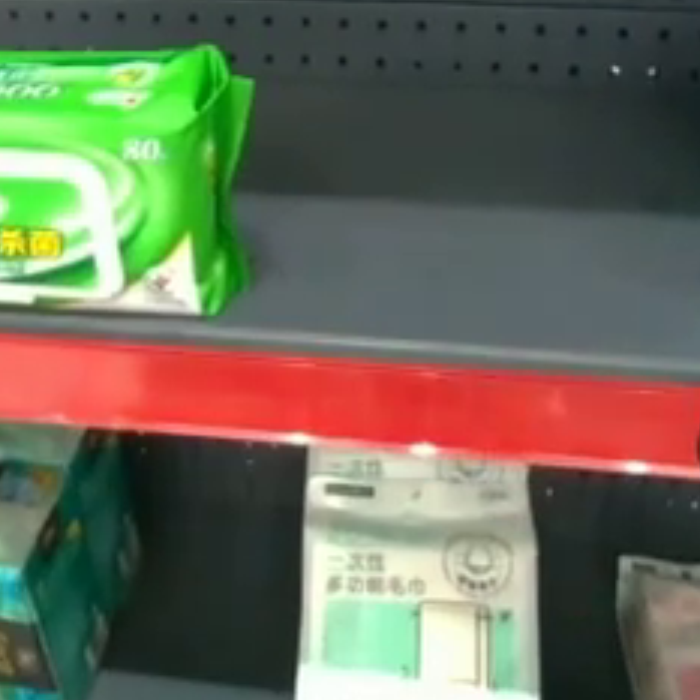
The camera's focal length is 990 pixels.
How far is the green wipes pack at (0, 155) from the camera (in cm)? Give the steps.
True span ≈ 10.8 cm
Edge pixels: (0, 52), (0, 301)
Span in the image = 301 - 52 = 249 px
Depth = focal length × true span / span in the image = 990 × 10.8 / 249 = 42.9 cm
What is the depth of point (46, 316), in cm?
45.4
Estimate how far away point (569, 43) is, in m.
0.615
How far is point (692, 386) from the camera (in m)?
0.411
